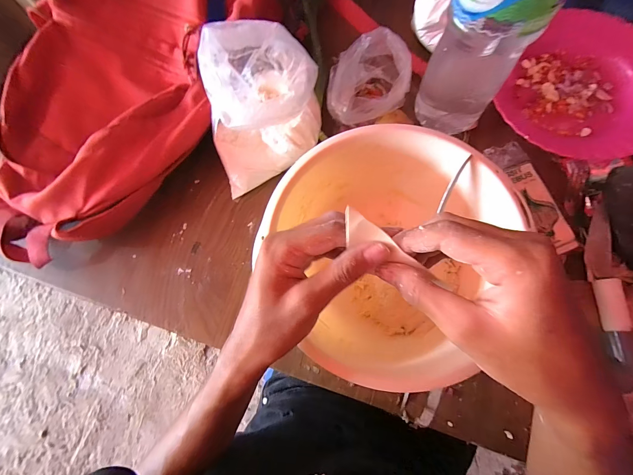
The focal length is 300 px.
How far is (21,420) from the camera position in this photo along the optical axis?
1.07 m

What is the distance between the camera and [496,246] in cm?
14.9

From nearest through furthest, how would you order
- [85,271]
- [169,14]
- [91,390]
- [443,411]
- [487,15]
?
[487,15] → [443,411] → [85,271] → [169,14] → [91,390]

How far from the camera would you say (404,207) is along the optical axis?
38.8 centimetres

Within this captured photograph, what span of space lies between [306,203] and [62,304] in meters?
1.30

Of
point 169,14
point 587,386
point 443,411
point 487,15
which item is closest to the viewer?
point 587,386

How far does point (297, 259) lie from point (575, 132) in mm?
426

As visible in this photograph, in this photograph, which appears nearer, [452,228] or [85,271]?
[452,228]

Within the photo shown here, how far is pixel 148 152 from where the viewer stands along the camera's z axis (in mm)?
349

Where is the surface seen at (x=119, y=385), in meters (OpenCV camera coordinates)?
(-0.714, 0.536, 1.077)

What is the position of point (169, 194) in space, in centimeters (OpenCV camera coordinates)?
(-20.4, -6.0, 41.0)

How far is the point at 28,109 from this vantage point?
1.347ft

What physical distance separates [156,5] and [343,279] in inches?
19.67

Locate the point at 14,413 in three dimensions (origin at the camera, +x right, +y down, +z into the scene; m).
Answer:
(-1.088, 0.635, 1.070)

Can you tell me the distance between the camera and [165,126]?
1.188ft

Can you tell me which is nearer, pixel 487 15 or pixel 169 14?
pixel 487 15

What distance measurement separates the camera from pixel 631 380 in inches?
11.34

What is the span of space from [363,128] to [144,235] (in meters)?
0.31

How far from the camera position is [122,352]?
43.73 inches

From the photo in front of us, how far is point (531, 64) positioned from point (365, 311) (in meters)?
0.41

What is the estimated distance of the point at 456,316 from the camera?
0.16m

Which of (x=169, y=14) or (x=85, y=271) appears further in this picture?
(x=169, y=14)

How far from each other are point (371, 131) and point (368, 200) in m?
0.10
